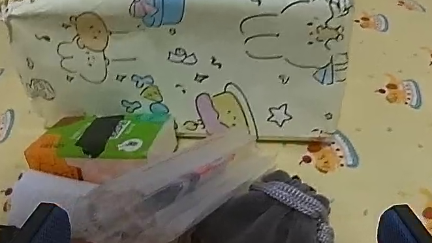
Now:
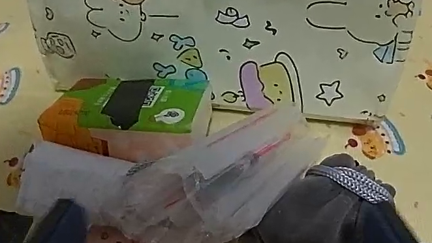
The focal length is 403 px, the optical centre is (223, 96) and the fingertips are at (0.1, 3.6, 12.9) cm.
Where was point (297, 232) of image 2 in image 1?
[233, 240]
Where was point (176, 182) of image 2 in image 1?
[121, 199]
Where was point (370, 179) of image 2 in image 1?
[301, 191]
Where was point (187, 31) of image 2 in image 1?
[145, 70]
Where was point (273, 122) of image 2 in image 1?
[216, 146]
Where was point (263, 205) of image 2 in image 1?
[195, 215]
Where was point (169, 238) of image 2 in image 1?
out of view
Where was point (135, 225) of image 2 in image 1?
[96, 236]
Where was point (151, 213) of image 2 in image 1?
[108, 225]
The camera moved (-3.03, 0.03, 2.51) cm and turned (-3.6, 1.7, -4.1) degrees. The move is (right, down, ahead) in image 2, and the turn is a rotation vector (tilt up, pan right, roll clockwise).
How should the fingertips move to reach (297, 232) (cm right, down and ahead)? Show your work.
In image 1: (233, 240)
Lens distortion: small
Corrected for the turn = (233, 240) rotated by (3.6, -1.7, 4.1) degrees = (212, 212)
Disparity in x = 212 - 297 = -85 px
Pixels from centre = 212 - 223 = -11 px
Depth = (focal length * move right - pixels from centre * move ahead) / disparity = (403 * (-3.03) - (-11) * 2.51) / (-85) = (-1221.09 - (-27.61)) / (-85) = -1193.48 / (-85) = 14.0 cm
Right of the camera ≈ 2.7 cm
Down from the camera ≈ 5.0 cm
From the fingertips = (right, down, depth) - fingertips = (2.7, 5.0, 14.0) - (0.1, 3.6, 12.9) = (2.6, 1.4, 1.1) cm
Would the fingertips close on that exact spot? maybe
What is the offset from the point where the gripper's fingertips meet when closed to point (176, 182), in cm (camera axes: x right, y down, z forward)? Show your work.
In image 1: (121, 199)
Lens distortion: small
Corrected for the turn = (121, 199) rotated by (3.6, -1.7, 4.1) degrees = (103, 165)
Disparity in x = 103 - 176 = -73 px
Pixels from centre = 103 - 223 = -120 px
Depth = (focal length * move right - pixels from centre * move ahead) / disparity = (403 * (-3.03) - (-120) * 2.51) / (-73) = (-1221.09 - (-301.2)) / (-73) = -919.89 / (-73) = 12.6 cm
Right of the camera = (x - centre x) * depth / focal length = (176 - 223) * 12.6 / 403 = -1.5 cm
Down from the camera = (y - centre y) * depth / focal length = (182 - 96) * 12.6 / 403 = 2.7 cm
From the fingertips = (right, down, depth) - fingertips = (-1.5, 2.7, 12.6) - (0.1, 3.6, 12.9) = (-1.6, -0.9, -0.3) cm
Would the fingertips close on that exact spot? yes
